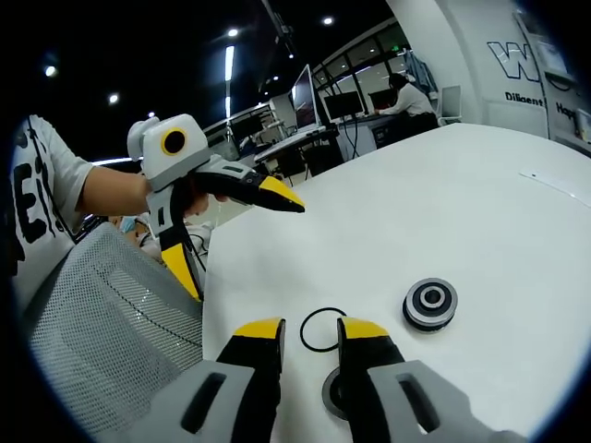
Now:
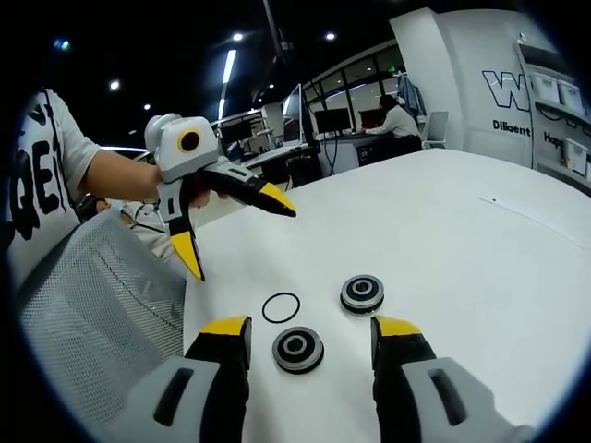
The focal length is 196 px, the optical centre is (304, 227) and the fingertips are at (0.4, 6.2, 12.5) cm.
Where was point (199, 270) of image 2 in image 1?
[196, 288]
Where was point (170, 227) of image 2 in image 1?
[161, 241]
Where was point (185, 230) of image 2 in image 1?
[177, 242]
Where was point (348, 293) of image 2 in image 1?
[415, 306]
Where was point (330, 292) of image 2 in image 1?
[378, 299]
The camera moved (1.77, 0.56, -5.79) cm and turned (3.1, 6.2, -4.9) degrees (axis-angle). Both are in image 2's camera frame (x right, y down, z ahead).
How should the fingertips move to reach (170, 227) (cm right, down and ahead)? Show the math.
In image 1: (161, 241)
Lens distortion: significant, but it mostly cancels in the depth
With the camera's turn undone = (161, 241) rotated by (-3.1, -6.2, 4.9) degrees = (124, 239)
Disparity in x = 124 − 170 = -46 px
Pixels from centre = 124 − 304 = -180 px
Depth = (focal length × move right − pixels from centre × move ahead) ÷ disparity = (196 × 1.77 − (-180) × (-5.79)) ÷ (-46) = (346.92 − 1042.2) ÷ (-46) = -695.28 ÷ (-46) = 15.1 cm
Right of the camera ≈ -12.4 cm
Down from the camera ≈ 0.0 cm
Offset = (right, down, depth) − fingertips = (-12.4, 0.0, 15.1) − (0.4, 6.2, 12.5) = (-12.8, -6.2, 2.6) cm
Between the fingers? no
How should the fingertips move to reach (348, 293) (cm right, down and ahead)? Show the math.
In image 1: (415, 306)
Lens distortion: too large to triangulate
Estimated depth ≈ 17.7 cm
Right of the camera ≈ 4.2 cm
Down from the camera ≈ 6.4 cm
Offset = (right, down, depth) − fingertips = (4.2, 6.4, 17.7) − (0.4, 6.2, 12.5) = (3.8, 0.2, 5.2) cm
Between the fingers? no
